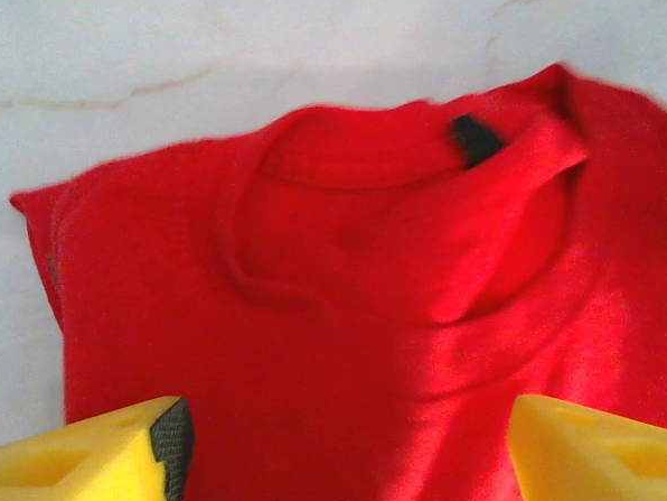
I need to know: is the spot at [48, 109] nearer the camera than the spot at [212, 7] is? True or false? True
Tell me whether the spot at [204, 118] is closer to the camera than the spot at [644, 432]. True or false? False
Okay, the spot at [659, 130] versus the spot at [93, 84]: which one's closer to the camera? The spot at [93, 84]
